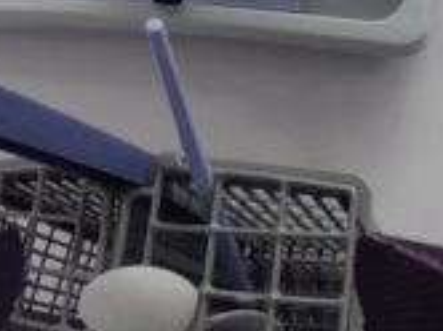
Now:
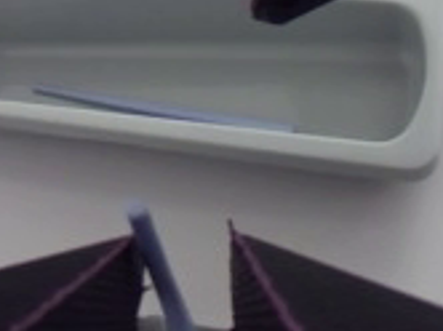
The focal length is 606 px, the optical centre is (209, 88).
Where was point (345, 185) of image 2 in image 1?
[345, 64]
